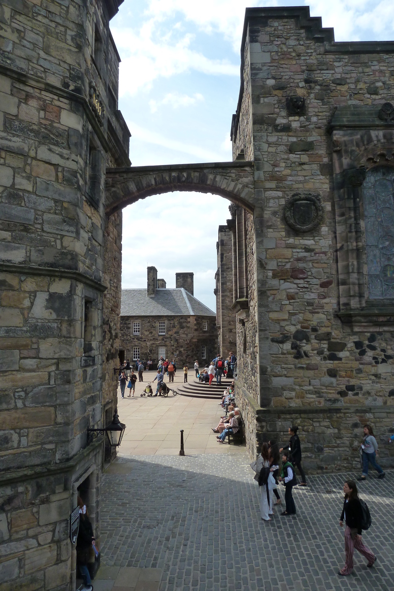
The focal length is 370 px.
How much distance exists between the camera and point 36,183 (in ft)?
16.4

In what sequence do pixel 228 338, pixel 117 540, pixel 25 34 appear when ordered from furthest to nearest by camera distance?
1. pixel 228 338
2. pixel 117 540
3. pixel 25 34

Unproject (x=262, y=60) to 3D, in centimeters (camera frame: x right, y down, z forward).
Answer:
(171, -610, 967)

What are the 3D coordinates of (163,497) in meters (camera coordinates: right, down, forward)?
(-0.71, 4.32, 7.96)

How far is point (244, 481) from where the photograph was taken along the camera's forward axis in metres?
8.64

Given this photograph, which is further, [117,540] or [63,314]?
[117,540]

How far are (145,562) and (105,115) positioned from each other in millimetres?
8014

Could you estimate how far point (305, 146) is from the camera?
955 centimetres

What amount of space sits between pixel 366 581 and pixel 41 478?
181 inches

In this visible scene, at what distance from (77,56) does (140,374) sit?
2402 cm

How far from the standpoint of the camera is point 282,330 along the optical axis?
909 centimetres

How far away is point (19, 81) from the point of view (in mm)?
4898

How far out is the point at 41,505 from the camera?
183 inches

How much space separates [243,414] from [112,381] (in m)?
4.50

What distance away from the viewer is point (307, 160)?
9539 mm

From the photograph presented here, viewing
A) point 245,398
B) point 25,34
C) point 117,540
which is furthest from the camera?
point 245,398

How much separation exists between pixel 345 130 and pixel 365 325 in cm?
493

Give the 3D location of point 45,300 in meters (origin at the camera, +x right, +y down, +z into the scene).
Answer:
(-2.01, 0.07, 4.93)

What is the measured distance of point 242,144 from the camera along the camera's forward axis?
12680 mm

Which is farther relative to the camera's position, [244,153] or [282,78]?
[244,153]

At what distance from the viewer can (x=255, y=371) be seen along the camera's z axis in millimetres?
9820

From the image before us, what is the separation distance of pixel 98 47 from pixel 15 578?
8.45 metres

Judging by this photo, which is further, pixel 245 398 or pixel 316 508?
pixel 245 398
